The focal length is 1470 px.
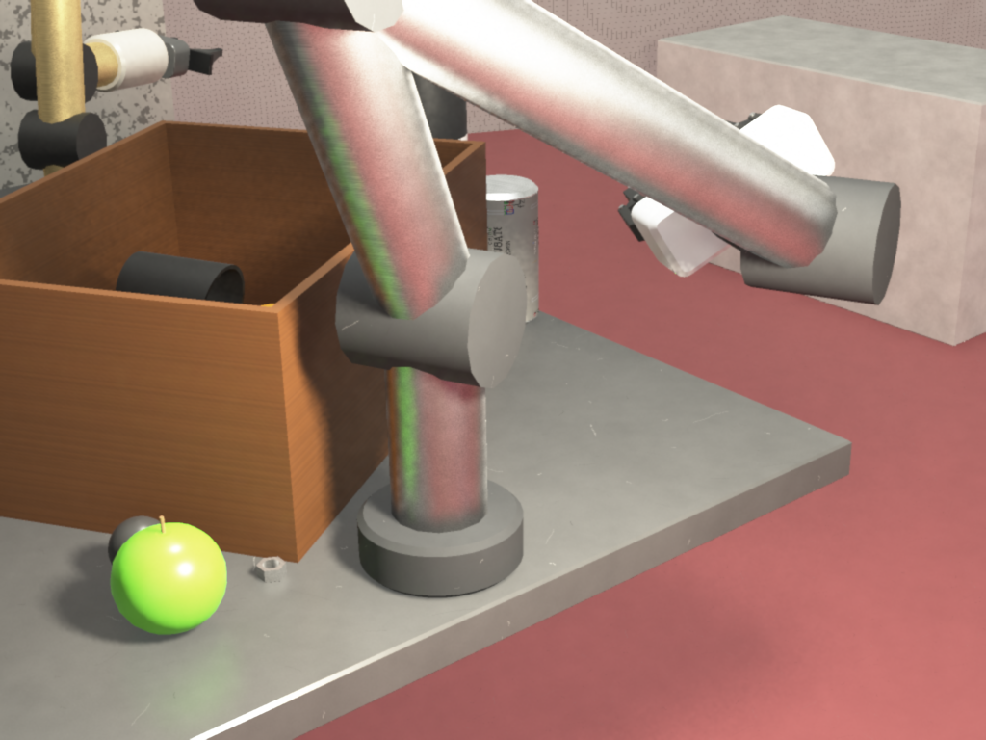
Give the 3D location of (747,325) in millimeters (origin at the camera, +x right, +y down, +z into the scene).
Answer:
(525, -92, 3038)

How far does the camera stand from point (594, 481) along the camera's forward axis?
102.9cm

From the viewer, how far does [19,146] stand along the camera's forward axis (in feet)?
4.300

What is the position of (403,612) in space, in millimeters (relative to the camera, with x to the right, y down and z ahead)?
(-53, 145, 881)

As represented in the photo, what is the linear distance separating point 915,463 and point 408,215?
1858mm

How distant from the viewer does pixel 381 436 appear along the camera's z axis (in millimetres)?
1055

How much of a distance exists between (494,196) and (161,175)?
29.8 centimetres

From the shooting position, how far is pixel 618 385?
1176 mm

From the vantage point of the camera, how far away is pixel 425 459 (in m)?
0.878

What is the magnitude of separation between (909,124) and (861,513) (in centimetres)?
91.3

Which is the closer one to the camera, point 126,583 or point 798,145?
point 126,583

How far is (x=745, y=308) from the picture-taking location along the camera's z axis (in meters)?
3.123

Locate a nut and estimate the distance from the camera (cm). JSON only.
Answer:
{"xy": [272, 569], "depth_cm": 91.1}

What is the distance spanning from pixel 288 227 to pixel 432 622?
525mm

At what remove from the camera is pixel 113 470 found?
3.120 feet

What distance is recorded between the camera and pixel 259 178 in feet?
4.211

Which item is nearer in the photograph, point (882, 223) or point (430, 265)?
point (430, 265)

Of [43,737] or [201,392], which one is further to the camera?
[201,392]
